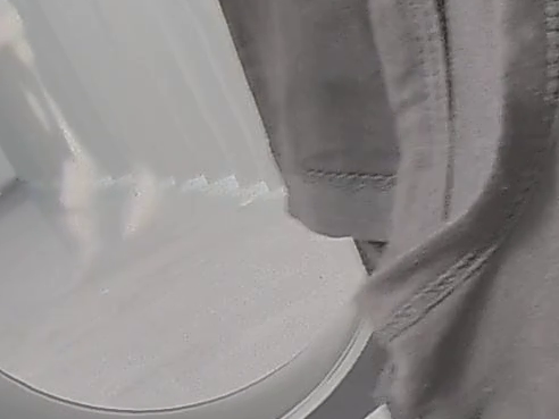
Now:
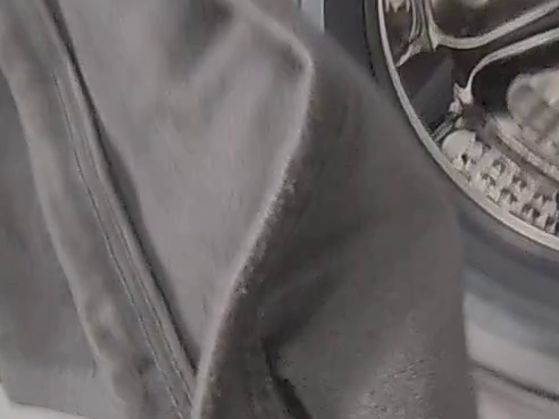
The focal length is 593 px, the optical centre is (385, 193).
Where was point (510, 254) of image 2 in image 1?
out of view
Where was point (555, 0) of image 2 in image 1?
out of view
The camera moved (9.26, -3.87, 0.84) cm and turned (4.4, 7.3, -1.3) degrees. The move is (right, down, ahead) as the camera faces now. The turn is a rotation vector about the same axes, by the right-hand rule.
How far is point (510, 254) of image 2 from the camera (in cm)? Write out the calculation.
Same point in image 1: out of view, so can't triangulate
Estimated depth ≈ 39.0 cm
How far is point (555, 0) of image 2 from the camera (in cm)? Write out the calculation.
Same point in image 1: out of view, so can't triangulate
Estimated depth ≈ 53.6 cm
